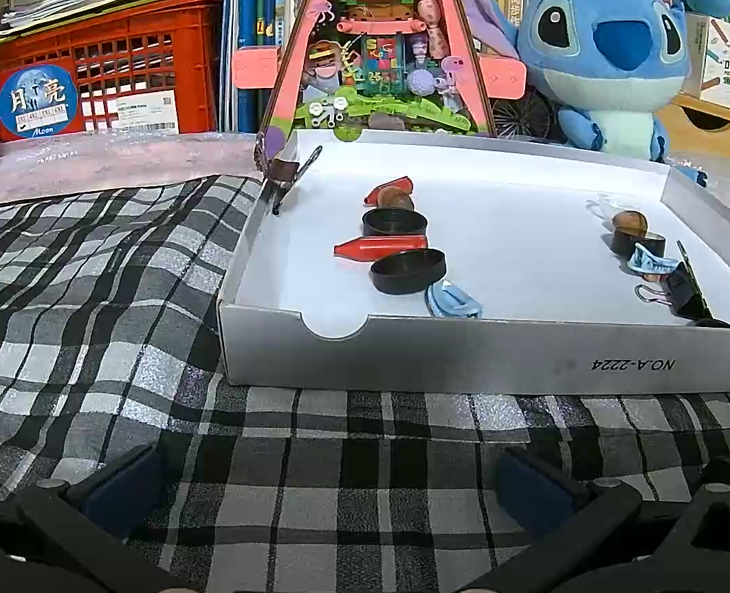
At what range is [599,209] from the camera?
1.077 feet

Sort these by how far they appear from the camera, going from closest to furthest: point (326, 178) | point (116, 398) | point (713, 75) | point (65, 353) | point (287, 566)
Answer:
point (287, 566) → point (116, 398) → point (65, 353) → point (326, 178) → point (713, 75)

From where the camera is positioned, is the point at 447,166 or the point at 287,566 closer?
the point at 287,566

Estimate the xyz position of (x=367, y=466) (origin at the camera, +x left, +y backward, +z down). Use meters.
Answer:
(-0.001, -0.151, 0.052)

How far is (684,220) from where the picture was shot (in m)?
0.340

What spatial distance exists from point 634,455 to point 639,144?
1.004 feet

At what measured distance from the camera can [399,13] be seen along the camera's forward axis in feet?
1.096

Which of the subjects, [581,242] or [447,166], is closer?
[581,242]

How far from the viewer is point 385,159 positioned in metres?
0.353

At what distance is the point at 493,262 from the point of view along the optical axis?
25.6 cm

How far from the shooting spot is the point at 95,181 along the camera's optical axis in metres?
0.345

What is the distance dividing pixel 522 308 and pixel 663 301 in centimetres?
8.7

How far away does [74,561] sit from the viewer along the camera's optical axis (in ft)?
0.199

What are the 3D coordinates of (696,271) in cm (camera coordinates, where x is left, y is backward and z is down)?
(-20.6, -27.0, -1.9)

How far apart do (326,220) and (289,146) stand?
0.298 feet

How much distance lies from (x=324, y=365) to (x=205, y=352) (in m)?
0.048

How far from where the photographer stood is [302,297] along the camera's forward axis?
0.221 meters

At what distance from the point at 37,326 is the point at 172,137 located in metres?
0.276

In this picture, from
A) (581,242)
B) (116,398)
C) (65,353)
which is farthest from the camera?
(581,242)

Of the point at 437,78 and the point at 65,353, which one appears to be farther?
the point at 437,78

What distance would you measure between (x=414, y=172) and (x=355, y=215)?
8.4cm

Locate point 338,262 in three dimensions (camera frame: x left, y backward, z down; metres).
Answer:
(0.013, -0.246, -0.016)

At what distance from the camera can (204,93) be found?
1.378 ft
